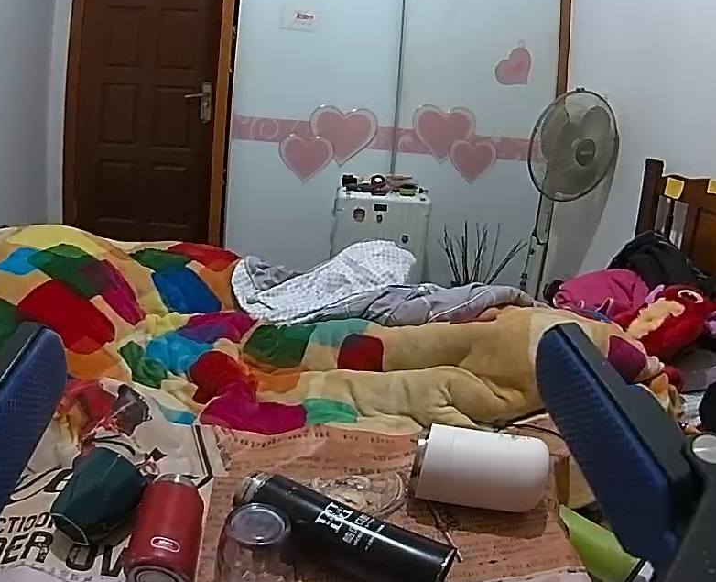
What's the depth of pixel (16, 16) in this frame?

77.0 inches

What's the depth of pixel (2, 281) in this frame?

34.9 inches

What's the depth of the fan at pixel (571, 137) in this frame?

74.6 inches

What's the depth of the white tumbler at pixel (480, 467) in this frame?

21.3 inches

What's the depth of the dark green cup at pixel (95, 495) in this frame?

17.9 inches

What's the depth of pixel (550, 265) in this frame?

99.1 inches

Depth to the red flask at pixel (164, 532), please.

16.9 inches

